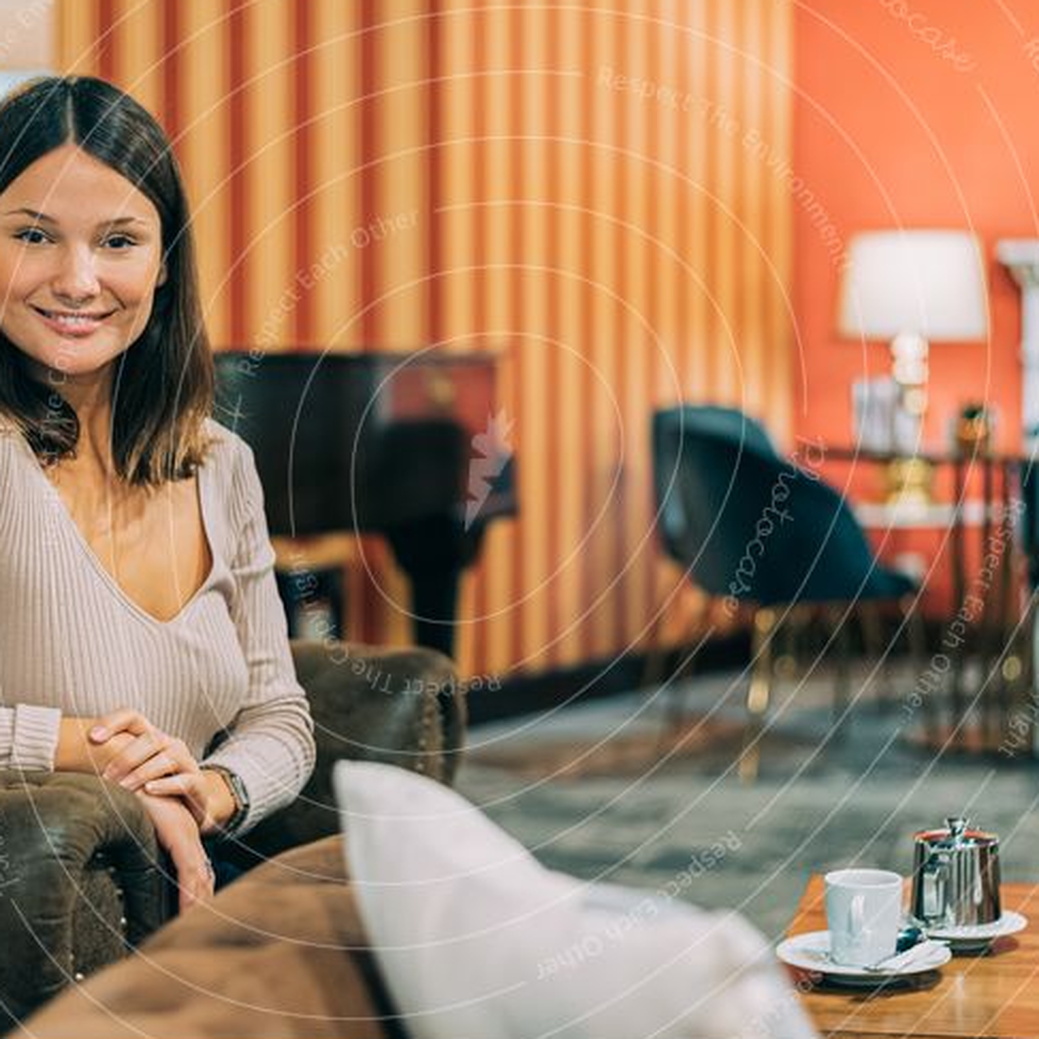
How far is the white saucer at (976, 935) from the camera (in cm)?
139.2
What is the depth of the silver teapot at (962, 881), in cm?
140.8
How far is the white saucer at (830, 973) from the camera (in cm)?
131.0
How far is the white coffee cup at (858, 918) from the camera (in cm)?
130.1
